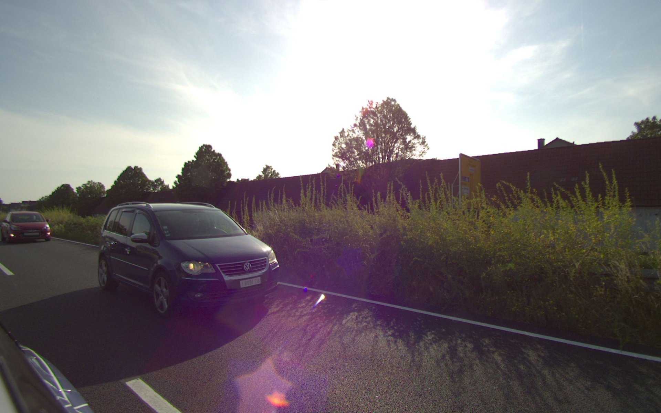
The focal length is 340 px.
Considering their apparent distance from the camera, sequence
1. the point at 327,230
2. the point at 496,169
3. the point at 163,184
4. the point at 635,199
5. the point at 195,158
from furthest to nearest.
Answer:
the point at 163,184 > the point at 195,158 > the point at 496,169 > the point at 635,199 > the point at 327,230

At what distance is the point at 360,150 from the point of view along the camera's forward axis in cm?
2685

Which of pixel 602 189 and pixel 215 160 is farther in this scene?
pixel 215 160

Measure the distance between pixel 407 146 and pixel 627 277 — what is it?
74.9 ft

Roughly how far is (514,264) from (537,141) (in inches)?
1548

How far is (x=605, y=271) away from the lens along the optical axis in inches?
184

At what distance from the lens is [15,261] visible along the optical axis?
1094 centimetres

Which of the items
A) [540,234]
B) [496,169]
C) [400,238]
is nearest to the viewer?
[540,234]

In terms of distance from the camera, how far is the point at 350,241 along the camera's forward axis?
7.30 metres

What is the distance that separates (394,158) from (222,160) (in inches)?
1268

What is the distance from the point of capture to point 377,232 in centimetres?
706

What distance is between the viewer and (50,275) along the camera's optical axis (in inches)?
328

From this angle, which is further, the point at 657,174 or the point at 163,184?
the point at 163,184

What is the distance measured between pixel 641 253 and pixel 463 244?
7.23 feet

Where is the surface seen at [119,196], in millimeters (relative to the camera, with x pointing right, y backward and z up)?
(-40006, -66830, 1678)

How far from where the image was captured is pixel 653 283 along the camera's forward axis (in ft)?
13.9

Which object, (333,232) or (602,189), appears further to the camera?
(602,189)

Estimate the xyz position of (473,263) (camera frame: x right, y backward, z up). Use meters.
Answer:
(2.43, -5.60, -0.92)

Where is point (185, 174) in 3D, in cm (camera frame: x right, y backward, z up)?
(-1953, -4788, 421)

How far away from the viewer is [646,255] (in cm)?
442

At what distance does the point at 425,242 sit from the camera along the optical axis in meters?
6.30

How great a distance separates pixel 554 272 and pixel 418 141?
80.3 ft

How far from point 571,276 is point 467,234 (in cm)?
153
